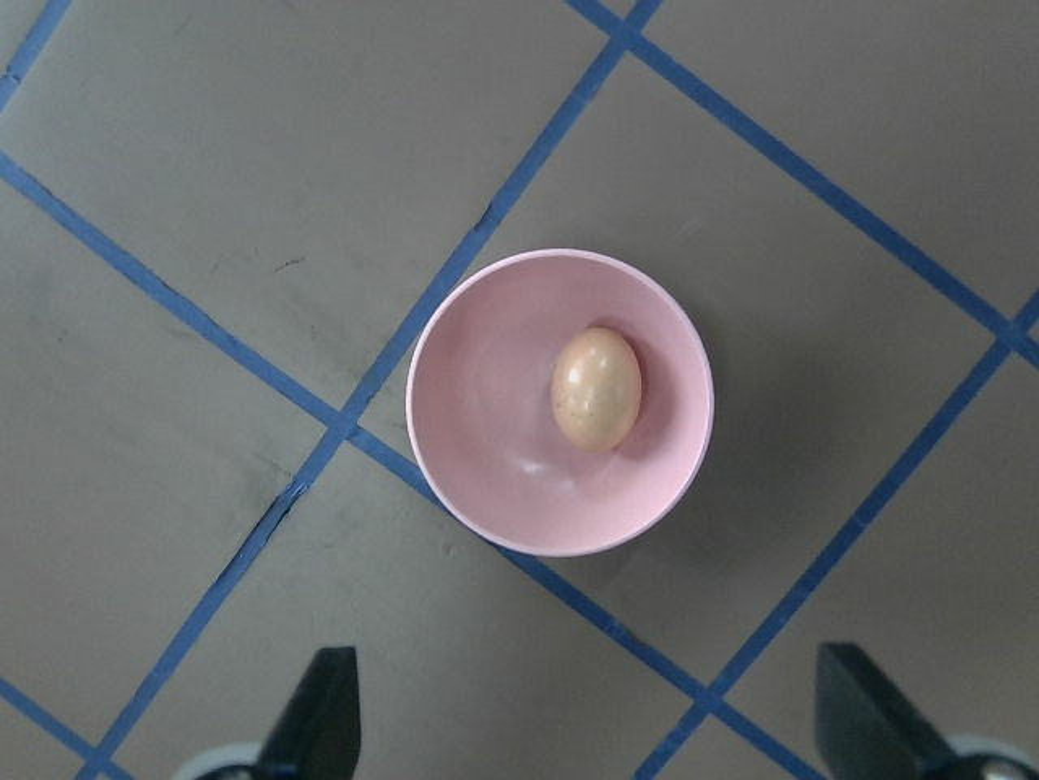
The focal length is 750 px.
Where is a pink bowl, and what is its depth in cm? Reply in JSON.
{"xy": [499, 463], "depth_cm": 37.3}
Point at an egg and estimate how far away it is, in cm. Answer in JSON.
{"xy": [596, 377], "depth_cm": 36.3}
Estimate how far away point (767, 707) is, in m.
0.40
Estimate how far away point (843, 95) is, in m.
0.36
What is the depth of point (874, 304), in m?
0.37
